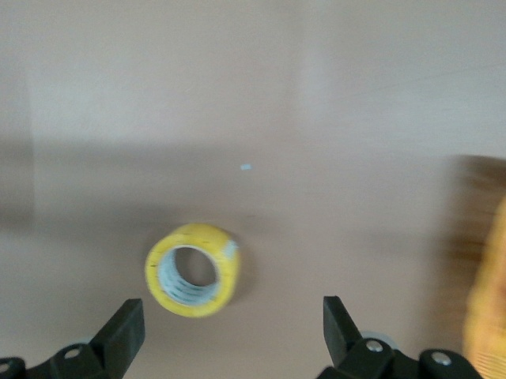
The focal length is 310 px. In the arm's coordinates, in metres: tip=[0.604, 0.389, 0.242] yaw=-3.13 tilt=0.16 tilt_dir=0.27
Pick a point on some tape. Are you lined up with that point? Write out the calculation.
Tape: pixel (186, 299)
Going straight down, the gripper lands at: (273, 208)
Offset right in the image ≈ -0.107 m
Offset up in the image ≈ -0.112 m
Image right, in the arm's axes = (cos(yaw), sin(yaw)) = (cos(-3.13), sin(-3.13)) = (-1.000, -0.012)
Image up, in the arm's axes = (-sin(yaw), cos(yaw)) = (0.012, -1.000)
Move = offset right × image right + offset up × image up = -0.107 × (-1.000, -0.012) + (-0.112) × (0.012, -1.000) = (0.106, 0.113) m
Goal = tip + move = (0.604, 0.389) + (0.106, 0.113) = (0.710, 0.502) m
Distance to move = √(0.106² + 0.113²) = 0.155 m
Lined up (within 0.02 m)? 0.155 ≥ 0.02, so no
